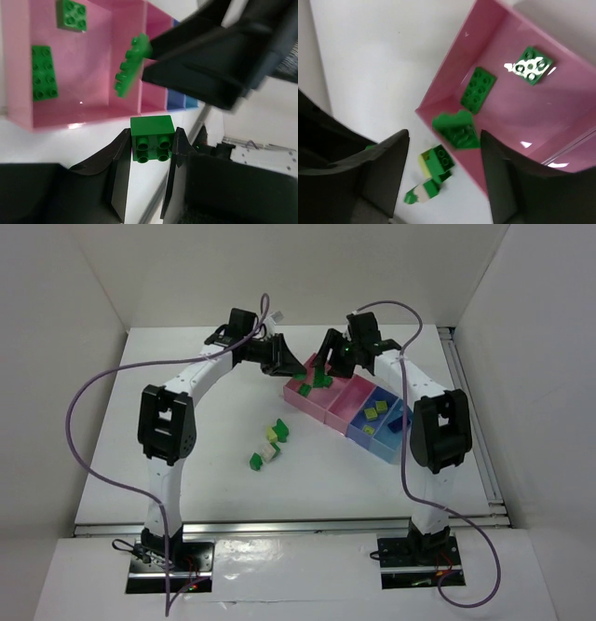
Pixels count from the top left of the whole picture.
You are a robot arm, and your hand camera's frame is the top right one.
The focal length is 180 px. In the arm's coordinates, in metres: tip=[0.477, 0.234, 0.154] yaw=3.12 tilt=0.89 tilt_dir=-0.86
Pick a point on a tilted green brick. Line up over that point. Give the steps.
Tilted green brick: pixel (456, 129)
Going straight down, the gripper lands at: (508, 106)
Offset right in the picture ≈ 0.013 m (as if seen from straight overhead; perspective puts the point's pixel left of the landing spot)
Offset up in the picture ≈ 0.007 m (as if seen from straight overhead; perspective puts the point's pixel below the landing spot)
Picture right, in the arm's axes = (cos(yaw), sin(yaw)) = (cos(3.12), sin(3.12)) = (-1.000, 0.022)
Picture up, in the arm's axes = (-sin(yaw), cos(yaw)) = (-0.022, -1.000)
Move = offset right × picture right + offset up × picture up = 0.013 × (-1.000, 0.022) + 0.007 × (-0.022, -1.000) = (-0.013, -0.007) m
Goal = tip + move = (0.477, 0.234) + (-0.013, -0.007) = (0.464, 0.227) m
Length of the move = √((-0.013)² + (-0.007)²) = 0.015 m
Lined up before moving (within 0.02 m)? 0.015 < 0.02, so yes
